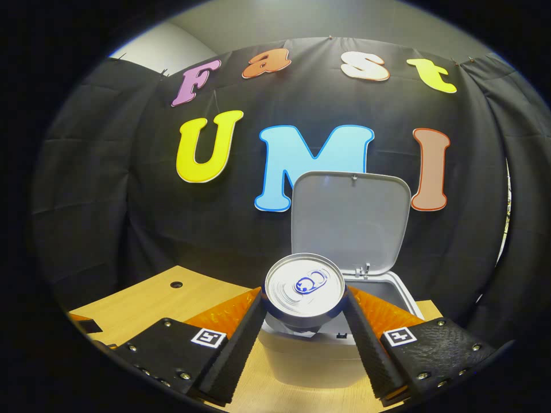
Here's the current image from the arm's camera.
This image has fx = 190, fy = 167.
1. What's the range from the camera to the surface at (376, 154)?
About 43.9 cm from the camera.
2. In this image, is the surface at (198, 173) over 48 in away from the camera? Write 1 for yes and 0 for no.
0
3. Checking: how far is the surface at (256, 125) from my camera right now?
53.9 cm.
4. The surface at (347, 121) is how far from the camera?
It's 45.4 cm away.
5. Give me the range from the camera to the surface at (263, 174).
Close to 54.2 cm.
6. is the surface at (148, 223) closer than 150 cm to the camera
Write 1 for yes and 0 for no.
1
